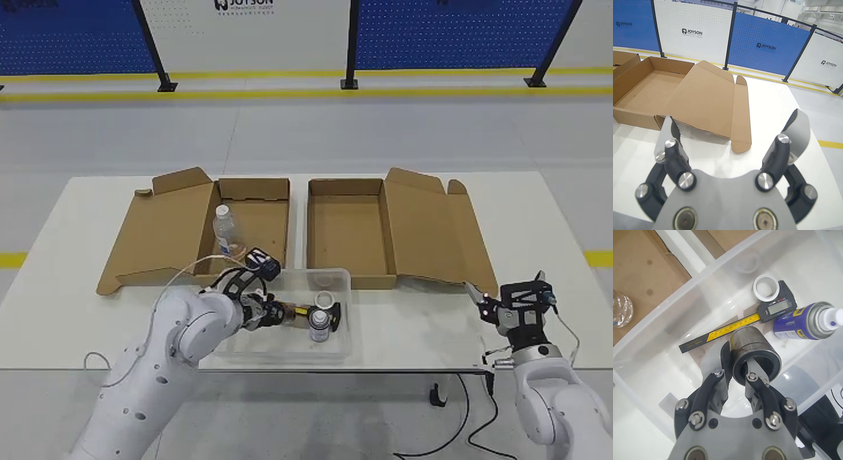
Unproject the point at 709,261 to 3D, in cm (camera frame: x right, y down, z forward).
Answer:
(-3.6, -15.9, 19.9)

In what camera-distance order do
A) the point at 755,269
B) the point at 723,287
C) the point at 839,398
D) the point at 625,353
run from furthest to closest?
the point at 839,398 → the point at 723,287 → the point at 755,269 → the point at 625,353

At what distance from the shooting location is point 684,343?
19.7 cm

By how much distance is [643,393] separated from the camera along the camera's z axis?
0.705ft

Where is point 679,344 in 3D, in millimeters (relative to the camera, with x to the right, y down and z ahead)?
(-93, -1, 207)

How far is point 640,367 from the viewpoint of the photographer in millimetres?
211

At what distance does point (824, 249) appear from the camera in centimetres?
19.3

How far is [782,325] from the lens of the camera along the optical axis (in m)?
0.164

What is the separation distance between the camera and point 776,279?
0.653 feet

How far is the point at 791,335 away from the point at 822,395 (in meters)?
0.087

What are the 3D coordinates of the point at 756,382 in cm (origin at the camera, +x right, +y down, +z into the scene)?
(2.4, 3.2, 8.6)

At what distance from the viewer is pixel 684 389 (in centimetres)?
21.3

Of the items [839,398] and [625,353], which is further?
[839,398]

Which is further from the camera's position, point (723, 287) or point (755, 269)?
point (723, 287)

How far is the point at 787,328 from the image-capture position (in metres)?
0.149

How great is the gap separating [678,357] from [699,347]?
0.047 metres

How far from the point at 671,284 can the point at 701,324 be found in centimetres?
9.2

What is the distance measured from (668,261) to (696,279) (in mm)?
152

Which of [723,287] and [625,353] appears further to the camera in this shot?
[723,287]

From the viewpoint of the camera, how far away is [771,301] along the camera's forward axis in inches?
7.28

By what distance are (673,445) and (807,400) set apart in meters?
0.299

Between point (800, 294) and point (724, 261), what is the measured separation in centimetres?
18.0

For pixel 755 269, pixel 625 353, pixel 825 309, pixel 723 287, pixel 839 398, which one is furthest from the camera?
pixel 839 398
